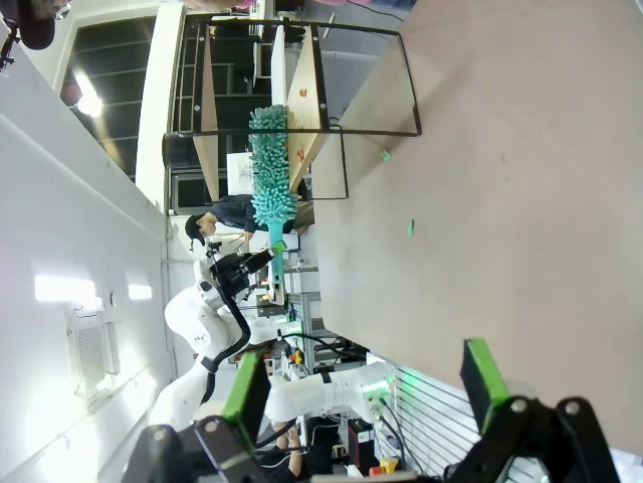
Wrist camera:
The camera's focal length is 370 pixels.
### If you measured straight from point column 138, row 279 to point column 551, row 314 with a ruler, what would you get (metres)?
4.649 m.

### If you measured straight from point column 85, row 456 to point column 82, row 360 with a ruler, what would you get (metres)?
0.835 m.

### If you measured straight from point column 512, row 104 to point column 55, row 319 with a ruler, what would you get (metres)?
3.015 m.

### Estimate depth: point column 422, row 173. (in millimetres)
555 mm.

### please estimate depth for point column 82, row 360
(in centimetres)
261.4 cm.

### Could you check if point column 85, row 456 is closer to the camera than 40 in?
No.

